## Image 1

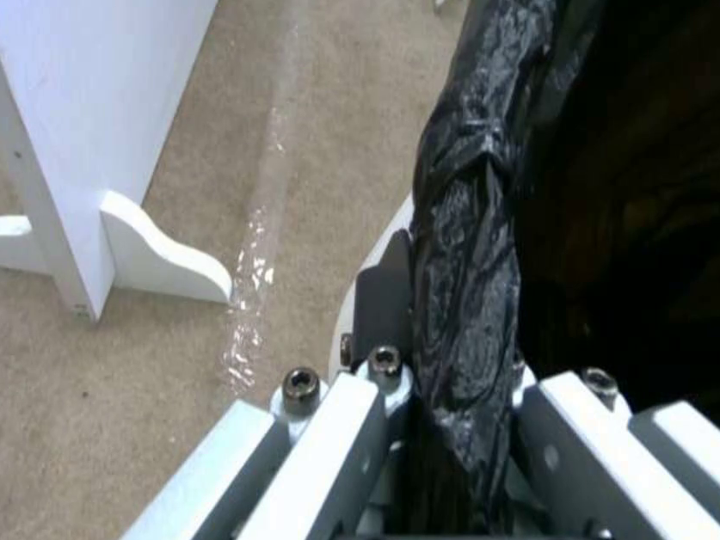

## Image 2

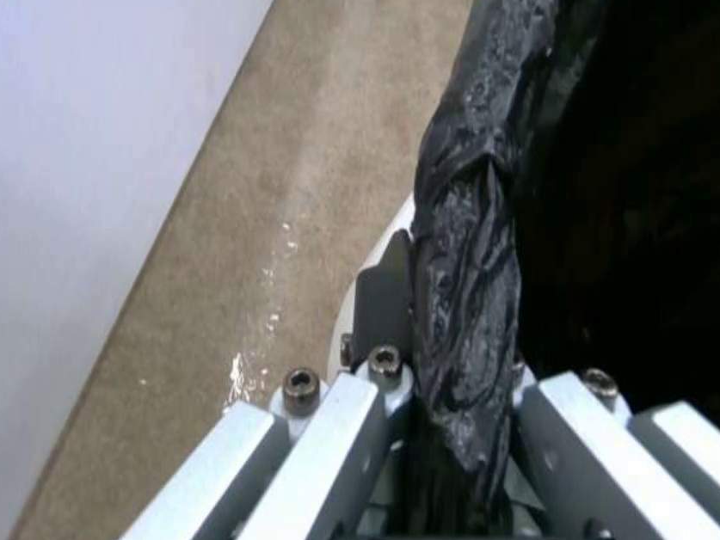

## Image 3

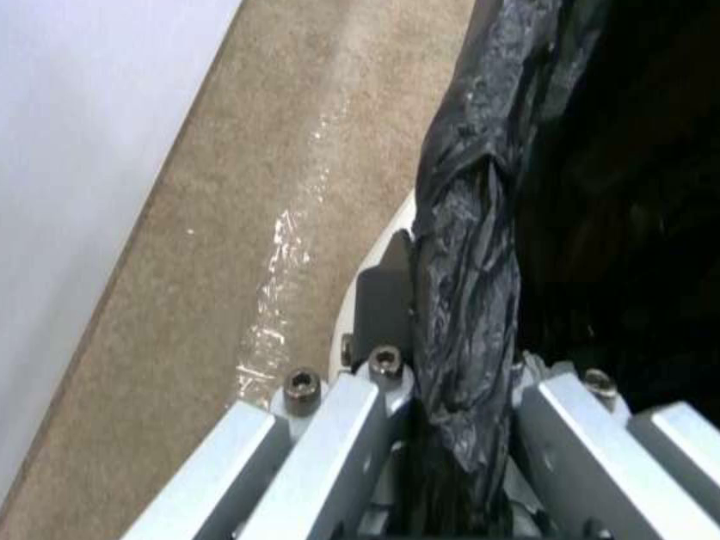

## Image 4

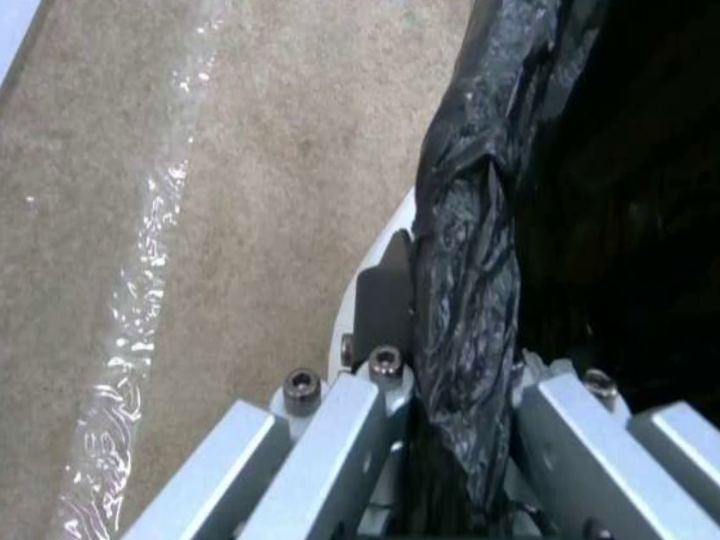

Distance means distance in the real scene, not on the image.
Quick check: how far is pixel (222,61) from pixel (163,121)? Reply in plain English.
Roughly 8.9 cm in a straight line.
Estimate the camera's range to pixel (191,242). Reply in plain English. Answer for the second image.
It's about 57.8 cm away.
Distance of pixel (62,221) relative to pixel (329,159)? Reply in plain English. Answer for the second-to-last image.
approx 27.3 cm
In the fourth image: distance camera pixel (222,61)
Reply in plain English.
Roughly 49.3 cm from the viewpoint.
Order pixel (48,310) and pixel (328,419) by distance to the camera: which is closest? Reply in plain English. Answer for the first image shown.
Pixel (328,419) is nearer.
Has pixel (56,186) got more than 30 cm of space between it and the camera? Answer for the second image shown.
Yes
